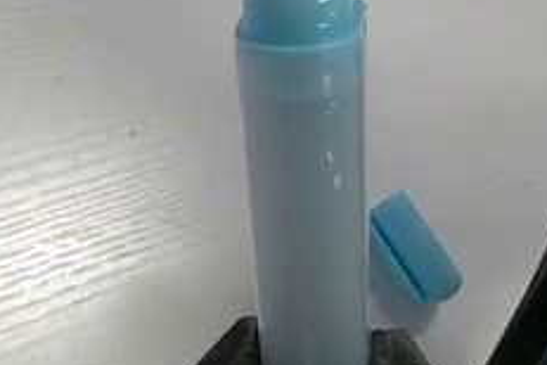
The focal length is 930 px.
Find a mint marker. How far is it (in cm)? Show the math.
Pixel: (301, 13)
Edge pixels: (246, 167), (362, 164)
Span in the image = √((362 - 246)² + (167 - 164)²) = 116 px
Physical span ≈ 1.3 cm
Distance from the camera = focal length · physical span / span in the image = 930 · 1.3 / 116 = 10.4 cm
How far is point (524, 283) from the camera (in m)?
0.362
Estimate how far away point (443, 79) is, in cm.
38.8
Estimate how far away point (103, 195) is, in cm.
27.4
